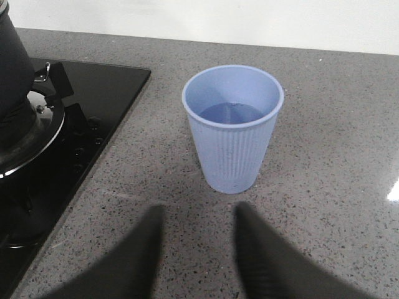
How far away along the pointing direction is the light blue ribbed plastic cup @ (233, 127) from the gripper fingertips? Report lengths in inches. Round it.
~4 in.
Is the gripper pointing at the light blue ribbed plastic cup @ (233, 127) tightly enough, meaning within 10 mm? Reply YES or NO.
NO.
